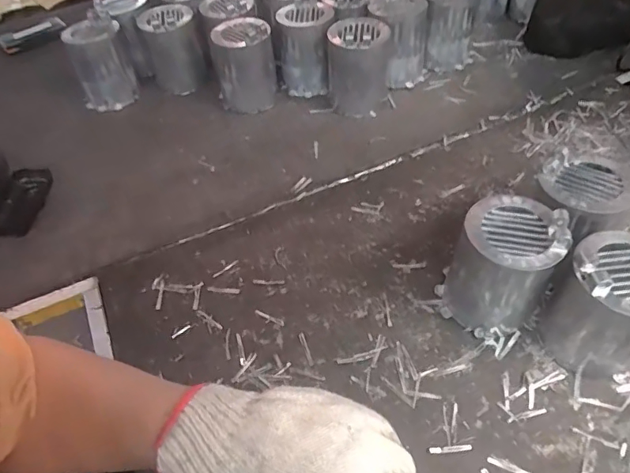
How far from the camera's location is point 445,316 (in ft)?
1.672

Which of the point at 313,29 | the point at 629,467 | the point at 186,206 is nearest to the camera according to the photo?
the point at 629,467

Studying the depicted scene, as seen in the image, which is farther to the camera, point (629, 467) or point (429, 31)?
point (429, 31)

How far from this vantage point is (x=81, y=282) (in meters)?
0.562

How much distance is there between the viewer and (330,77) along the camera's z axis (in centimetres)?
74.1

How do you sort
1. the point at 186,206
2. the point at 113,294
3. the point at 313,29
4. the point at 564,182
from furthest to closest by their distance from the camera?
1. the point at 313,29
2. the point at 186,206
3. the point at 113,294
4. the point at 564,182

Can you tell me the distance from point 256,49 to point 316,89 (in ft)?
0.384

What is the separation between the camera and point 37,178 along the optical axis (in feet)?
2.143

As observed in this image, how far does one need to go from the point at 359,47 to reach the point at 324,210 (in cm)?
22.7

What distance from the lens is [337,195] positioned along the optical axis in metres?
0.633

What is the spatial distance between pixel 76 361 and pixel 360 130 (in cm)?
49.5

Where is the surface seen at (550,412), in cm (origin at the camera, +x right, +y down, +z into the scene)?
(20.9, 15.6, 43.9)

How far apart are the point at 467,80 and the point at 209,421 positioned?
0.672 metres

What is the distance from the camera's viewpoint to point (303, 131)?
72.6cm

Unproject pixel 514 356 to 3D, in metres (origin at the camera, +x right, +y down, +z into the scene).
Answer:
(0.192, 0.116, 0.476)

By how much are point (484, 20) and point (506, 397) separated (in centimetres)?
68.5

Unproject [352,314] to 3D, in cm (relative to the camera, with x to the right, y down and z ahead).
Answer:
(3.9, 8.2, 51.7)

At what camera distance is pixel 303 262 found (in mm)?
565

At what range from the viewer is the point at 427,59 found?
0.767 meters

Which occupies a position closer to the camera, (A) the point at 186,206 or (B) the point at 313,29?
(A) the point at 186,206

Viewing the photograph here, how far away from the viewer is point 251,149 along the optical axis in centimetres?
71.2

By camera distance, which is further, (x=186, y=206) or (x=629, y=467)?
(x=186, y=206)

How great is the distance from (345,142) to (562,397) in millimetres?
418
